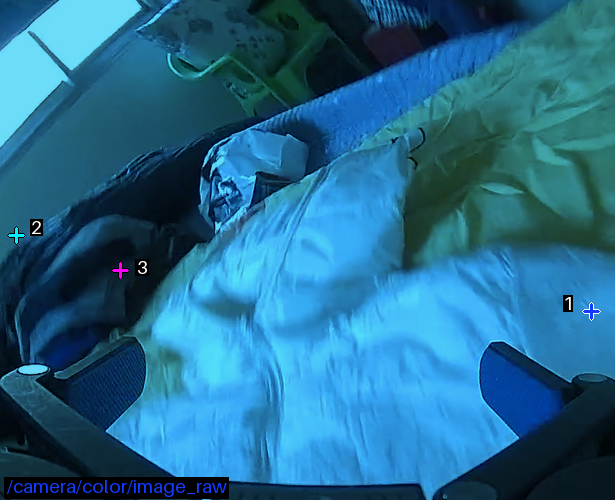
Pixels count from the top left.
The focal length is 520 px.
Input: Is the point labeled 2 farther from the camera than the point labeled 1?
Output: Yes
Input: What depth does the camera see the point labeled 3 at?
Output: Approx. 0.700 meters
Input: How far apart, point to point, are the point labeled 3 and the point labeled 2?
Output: Approx. 1.480 meters
